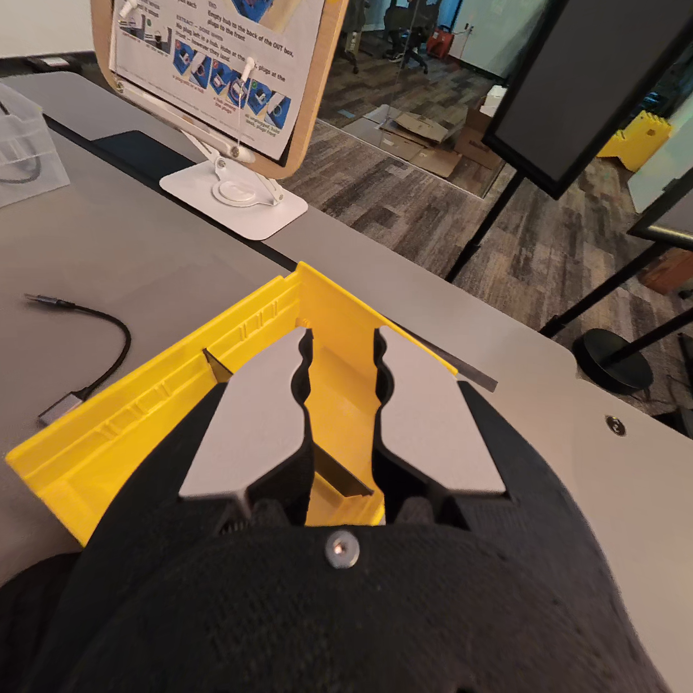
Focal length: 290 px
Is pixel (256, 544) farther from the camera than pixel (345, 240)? Nope.
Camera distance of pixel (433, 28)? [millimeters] 4298 millimeters.
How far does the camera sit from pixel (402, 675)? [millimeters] 38 millimeters.
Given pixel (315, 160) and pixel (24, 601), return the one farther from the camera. Pixel (315, 160).
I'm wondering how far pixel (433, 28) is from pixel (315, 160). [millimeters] 4214 millimeters.
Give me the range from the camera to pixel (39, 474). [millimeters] 201 millimeters.
